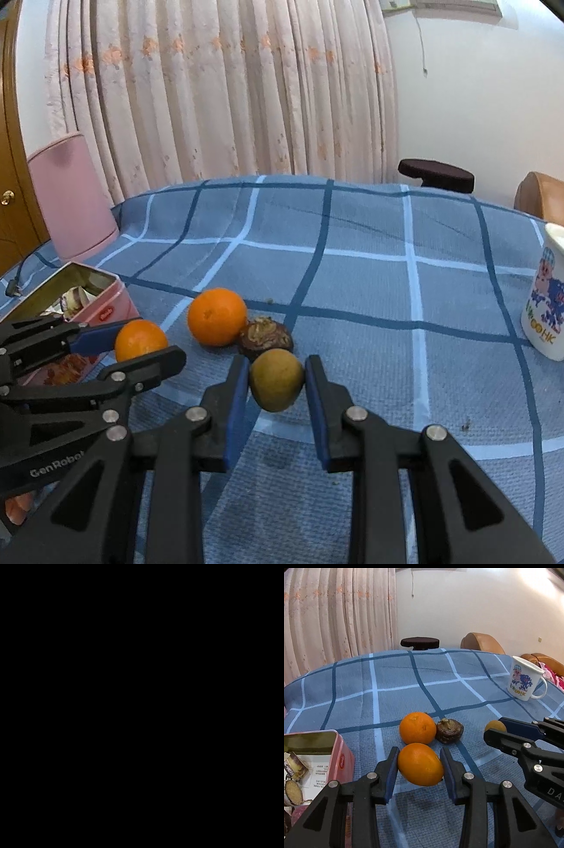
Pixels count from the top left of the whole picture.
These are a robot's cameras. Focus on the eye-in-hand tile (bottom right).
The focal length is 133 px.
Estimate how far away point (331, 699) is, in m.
0.26
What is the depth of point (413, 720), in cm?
16.1
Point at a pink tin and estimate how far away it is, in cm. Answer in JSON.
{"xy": [341, 757], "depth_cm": 11.6}
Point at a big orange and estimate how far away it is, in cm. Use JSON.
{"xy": [418, 728], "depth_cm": 15.5}
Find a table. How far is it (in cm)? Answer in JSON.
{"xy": [395, 684], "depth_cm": 29.1}
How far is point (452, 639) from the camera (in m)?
2.11
